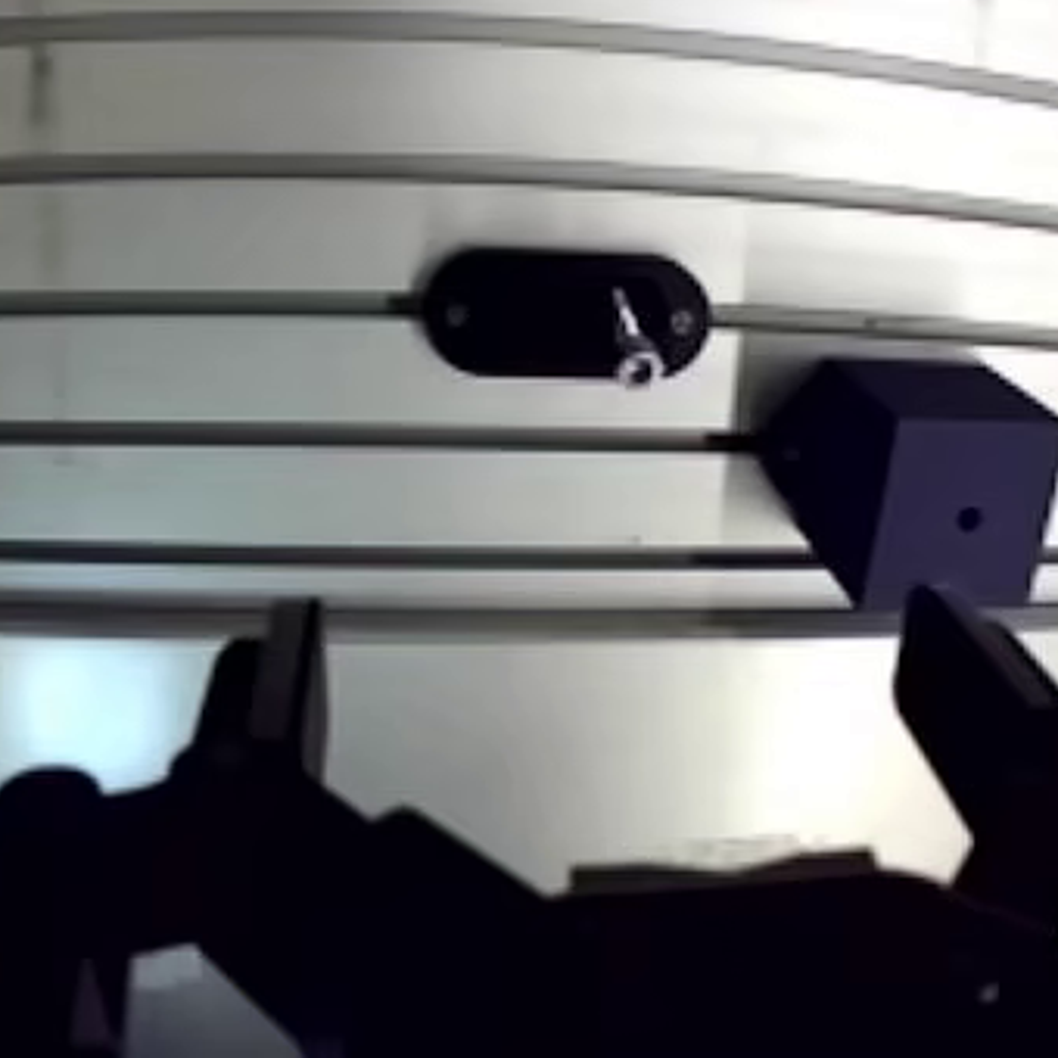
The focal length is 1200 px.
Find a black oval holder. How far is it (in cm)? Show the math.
Position in the image: (567, 315)
Opposite edges: (414, 307), (709, 322)
Apparent size = √((709 - 414)² + (322 - 307)²) = 295 px
Real size ≈ 10.7 cm
Depth = focal length · real size / apparent size = 1200 · 10.7 / 295 = 43.5 cm
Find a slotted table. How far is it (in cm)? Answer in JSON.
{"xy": [188, 234], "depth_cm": 41.1}
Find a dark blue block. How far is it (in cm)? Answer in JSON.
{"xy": [935, 474], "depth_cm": 38.4}
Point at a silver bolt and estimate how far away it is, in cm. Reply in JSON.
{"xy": [636, 337], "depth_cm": 39.0}
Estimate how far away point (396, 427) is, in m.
0.448
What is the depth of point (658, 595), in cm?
47.9
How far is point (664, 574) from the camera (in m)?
0.474
